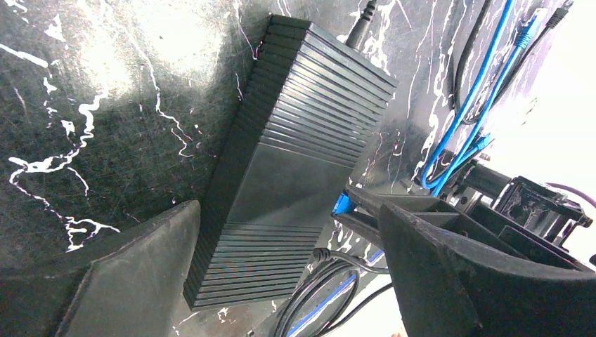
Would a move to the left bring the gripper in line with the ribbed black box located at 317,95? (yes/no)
no
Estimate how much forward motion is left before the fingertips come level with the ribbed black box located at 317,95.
2.9 centimetres
